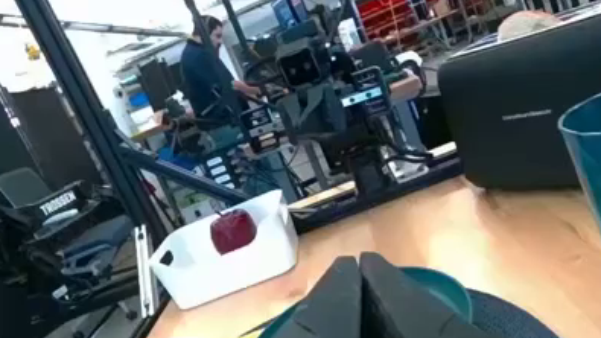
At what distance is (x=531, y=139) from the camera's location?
0.55m

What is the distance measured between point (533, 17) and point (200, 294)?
54.1 centimetres

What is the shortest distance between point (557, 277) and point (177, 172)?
569 mm

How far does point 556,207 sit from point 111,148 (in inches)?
24.51

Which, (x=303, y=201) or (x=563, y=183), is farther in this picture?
(x=303, y=201)

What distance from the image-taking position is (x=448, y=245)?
1.813 ft

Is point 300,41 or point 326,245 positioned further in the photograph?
point 326,245

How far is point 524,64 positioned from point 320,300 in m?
0.52

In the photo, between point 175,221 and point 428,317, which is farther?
point 175,221

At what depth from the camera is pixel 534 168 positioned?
1.844 ft

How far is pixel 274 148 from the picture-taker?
0.64 metres

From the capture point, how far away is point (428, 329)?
0.220 feet

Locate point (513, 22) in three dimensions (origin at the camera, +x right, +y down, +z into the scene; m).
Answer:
(0.243, -0.167, 0.567)

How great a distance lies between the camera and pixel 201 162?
2406 millimetres

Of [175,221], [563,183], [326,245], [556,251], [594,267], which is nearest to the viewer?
[594,267]

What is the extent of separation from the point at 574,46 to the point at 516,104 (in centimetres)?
8.5

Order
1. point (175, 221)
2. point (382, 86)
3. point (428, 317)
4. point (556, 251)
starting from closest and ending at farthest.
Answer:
point (428, 317) → point (556, 251) → point (382, 86) → point (175, 221)

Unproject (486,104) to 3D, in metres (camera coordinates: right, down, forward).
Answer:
(0.216, -0.075, 0.575)

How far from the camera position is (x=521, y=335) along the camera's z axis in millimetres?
354

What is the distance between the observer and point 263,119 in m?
0.64

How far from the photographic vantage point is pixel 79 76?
2.476 ft

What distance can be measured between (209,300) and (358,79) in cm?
36.2

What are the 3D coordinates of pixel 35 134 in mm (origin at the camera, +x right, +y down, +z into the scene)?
(-1947, -250, 3651)
